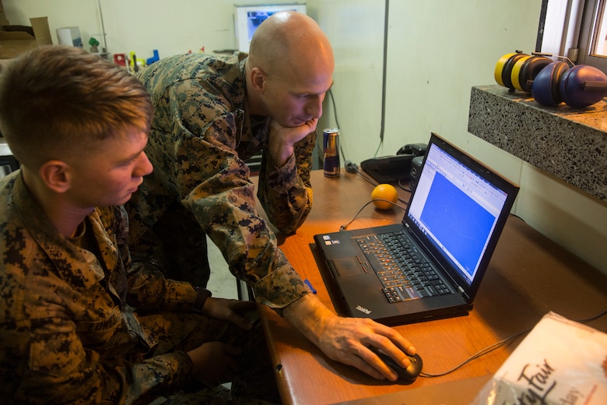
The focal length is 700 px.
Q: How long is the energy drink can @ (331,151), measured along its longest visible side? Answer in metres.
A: 0.13 m.
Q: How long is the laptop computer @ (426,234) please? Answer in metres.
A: 0.40 m.
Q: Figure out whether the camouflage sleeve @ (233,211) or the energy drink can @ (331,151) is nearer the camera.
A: The camouflage sleeve.
